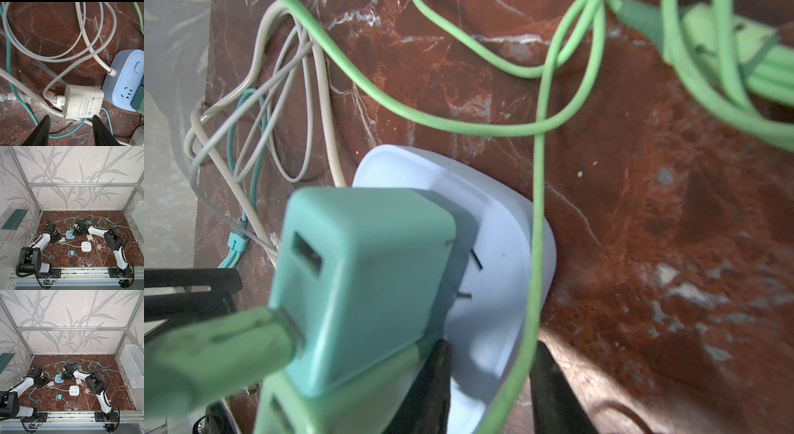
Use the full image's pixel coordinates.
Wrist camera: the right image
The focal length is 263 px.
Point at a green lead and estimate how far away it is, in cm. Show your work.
Position in the image: (204, 350)
Endpoints: (189, 325), (220, 397)
Span in the image = sqrt((220 - 189)^2 + (397 - 325)^2) = 78 px
Actual span ≈ 1.4 cm
Depth = focal length * actual span / span in the image = 263 * 1.4 / 78 = 4.7 cm
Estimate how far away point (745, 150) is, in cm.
7.7
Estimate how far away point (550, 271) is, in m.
0.10
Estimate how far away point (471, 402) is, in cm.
9.0
